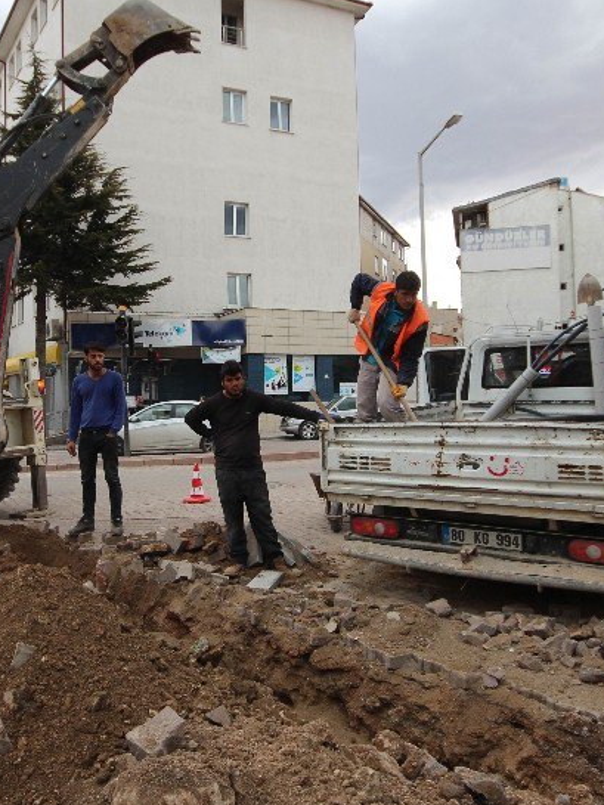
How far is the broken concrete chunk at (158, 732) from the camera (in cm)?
269.3
